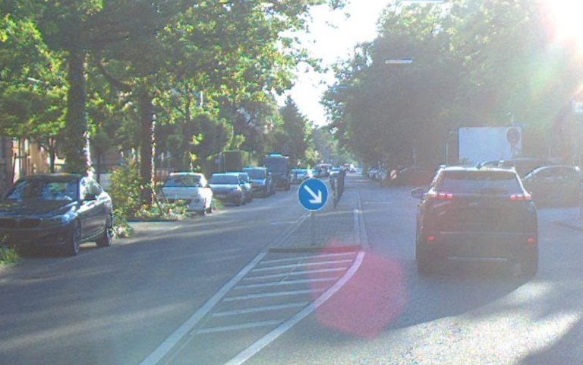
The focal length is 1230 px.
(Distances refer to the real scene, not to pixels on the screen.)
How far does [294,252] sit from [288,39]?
56.4ft

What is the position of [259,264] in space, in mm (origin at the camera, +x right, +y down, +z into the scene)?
(-490, 1230, 19648)

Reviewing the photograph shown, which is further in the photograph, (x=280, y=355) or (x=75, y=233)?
(x=75, y=233)

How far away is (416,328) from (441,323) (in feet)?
0.83

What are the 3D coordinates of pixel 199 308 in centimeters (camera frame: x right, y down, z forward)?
(-100, 132, 1382)

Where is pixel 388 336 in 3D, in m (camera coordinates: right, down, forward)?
(0.90, 1.37, 11.43)

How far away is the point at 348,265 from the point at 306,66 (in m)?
19.9

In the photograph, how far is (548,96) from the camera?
47.0 meters

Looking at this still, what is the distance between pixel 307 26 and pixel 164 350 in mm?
35852

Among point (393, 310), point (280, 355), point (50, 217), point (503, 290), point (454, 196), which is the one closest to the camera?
point (280, 355)

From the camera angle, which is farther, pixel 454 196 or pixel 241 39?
pixel 241 39

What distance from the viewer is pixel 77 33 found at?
1150 inches

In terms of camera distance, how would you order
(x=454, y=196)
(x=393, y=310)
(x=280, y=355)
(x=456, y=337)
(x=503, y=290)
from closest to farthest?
1. (x=280, y=355)
2. (x=456, y=337)
3. (x=393, y=310)
4. (x=503, y=290)
5. (x=454, y=196)

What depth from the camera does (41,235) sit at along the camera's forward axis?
23.7 metres

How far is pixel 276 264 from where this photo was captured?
19.5 metres

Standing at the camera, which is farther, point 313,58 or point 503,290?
point 313,58

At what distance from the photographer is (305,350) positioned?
10503 millimetres

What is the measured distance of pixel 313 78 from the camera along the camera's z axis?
127 feet

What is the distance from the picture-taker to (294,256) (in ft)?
69.7

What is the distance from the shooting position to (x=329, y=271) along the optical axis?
58.6ft

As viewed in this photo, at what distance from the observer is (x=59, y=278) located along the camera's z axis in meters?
19.1

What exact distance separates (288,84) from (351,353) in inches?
1137

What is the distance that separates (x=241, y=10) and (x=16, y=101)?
1127 centimetres
